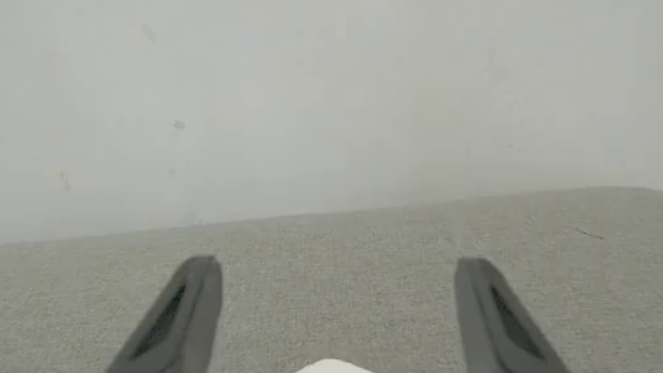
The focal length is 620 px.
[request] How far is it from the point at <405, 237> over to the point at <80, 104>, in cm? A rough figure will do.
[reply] approx. 33 centimetres
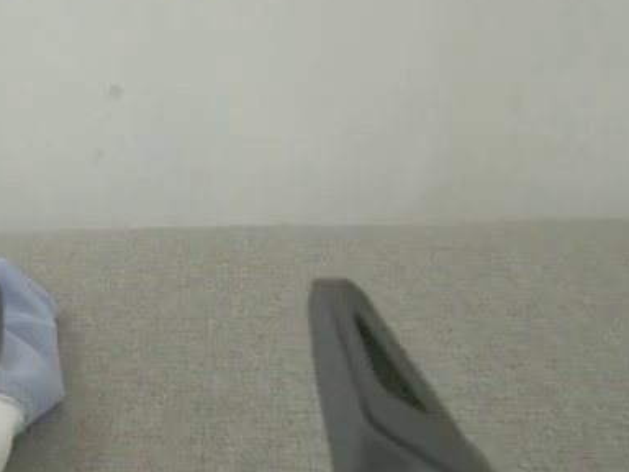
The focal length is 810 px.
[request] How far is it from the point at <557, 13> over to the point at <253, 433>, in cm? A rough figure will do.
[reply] approx. 36 centimetres
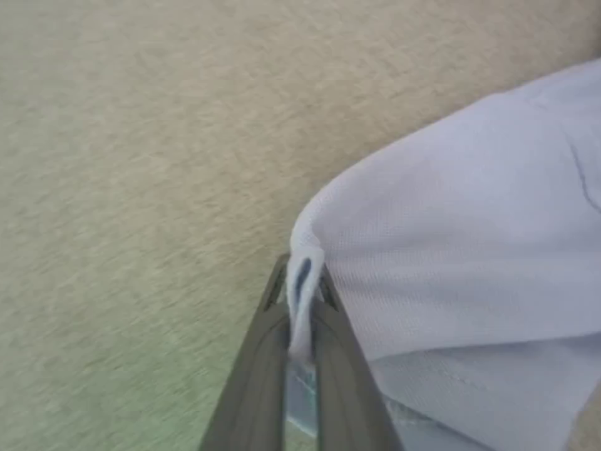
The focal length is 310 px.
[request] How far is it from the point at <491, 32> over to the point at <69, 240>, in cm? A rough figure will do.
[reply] approx. 20 centimetres
